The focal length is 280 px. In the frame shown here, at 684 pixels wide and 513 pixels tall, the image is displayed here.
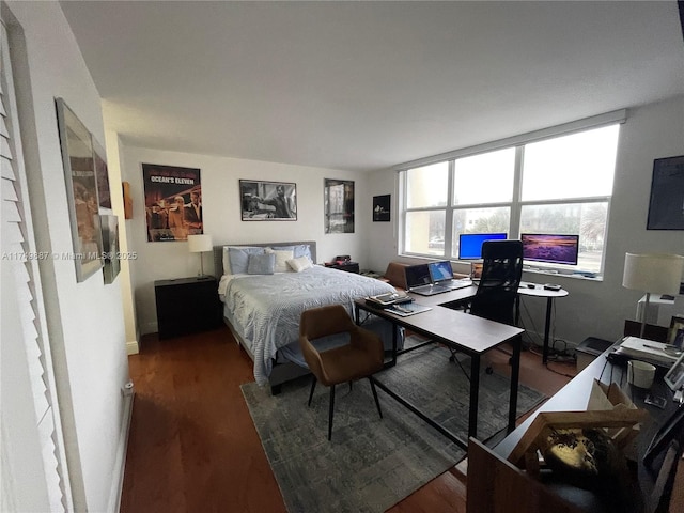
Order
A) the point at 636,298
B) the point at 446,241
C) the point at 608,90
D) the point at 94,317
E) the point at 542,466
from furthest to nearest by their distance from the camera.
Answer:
the point at 446,241 → the point at 636,298 → the point at 608,90 → the point at 94,317 → the point at 542,466

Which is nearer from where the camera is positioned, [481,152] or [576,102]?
[576,102]

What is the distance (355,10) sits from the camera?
4.47 ft

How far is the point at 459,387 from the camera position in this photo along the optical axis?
2.39m

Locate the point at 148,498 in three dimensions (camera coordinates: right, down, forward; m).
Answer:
(-1.03, 1.29, 1.48)

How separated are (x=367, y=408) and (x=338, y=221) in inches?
146

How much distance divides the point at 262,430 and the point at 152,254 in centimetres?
292

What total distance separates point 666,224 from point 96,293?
169 inches

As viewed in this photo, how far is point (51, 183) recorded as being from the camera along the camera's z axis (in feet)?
3.08

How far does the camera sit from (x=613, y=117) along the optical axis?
261 centimetres

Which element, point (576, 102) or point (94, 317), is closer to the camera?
point (94, 317)

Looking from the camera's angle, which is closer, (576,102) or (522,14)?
(522,14)

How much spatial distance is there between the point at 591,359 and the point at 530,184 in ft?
6.86

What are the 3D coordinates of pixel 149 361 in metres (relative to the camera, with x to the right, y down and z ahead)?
(-2.04, 1.11, 2.94)

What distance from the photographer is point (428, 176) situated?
4680mm

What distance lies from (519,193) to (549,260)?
0.88 meters

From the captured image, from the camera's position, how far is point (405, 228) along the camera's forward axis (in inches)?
202

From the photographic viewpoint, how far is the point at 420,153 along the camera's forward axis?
4.14m

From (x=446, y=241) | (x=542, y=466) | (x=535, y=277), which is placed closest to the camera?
(x=542, y=466)

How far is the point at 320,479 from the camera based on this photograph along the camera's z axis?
1567 mm

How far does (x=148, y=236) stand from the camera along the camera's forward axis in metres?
3.66

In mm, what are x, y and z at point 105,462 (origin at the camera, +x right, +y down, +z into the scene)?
(-1117, 971, 1314)

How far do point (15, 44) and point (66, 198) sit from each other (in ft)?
1.66
